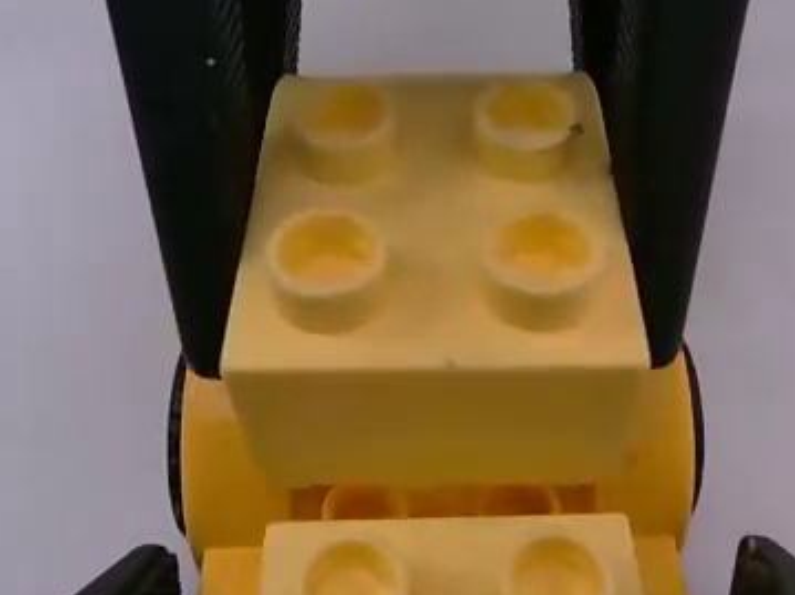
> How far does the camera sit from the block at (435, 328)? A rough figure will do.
7 centimetres
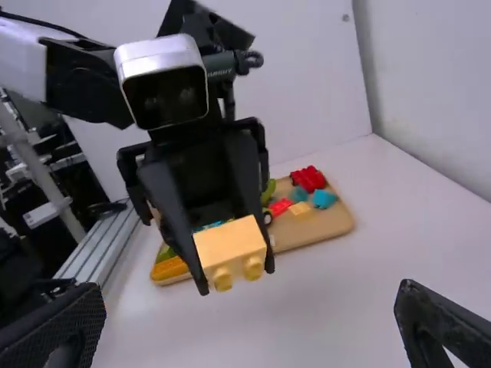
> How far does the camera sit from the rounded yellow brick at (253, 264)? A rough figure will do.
14 centimetres
